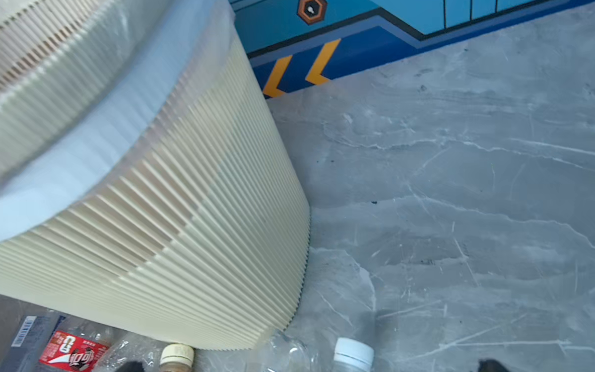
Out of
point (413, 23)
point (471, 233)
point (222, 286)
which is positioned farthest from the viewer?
point (413, 23)

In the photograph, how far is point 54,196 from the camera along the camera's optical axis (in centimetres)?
14.3

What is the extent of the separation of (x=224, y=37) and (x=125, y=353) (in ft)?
1.016

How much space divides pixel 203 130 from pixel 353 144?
0.294m

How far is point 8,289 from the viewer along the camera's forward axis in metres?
0.210

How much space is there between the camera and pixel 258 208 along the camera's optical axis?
27.2cm

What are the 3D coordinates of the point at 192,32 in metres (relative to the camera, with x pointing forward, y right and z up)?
(0.194, -0.060, 0.083)

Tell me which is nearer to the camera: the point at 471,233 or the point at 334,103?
the point at 471,233

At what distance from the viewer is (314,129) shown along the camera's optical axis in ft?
1.670

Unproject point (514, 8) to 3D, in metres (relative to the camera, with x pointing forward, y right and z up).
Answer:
(0.484, 0.323, 0.246)

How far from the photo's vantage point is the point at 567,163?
0.340 m

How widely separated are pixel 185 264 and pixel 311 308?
0.180 m

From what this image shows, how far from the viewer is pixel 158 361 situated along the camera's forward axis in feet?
1.162

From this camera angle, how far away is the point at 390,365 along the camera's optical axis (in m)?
0.297

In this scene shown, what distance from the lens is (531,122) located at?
0.382m

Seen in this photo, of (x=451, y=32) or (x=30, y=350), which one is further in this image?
(x=451, y=32)

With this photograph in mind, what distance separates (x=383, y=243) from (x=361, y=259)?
0.096 ft
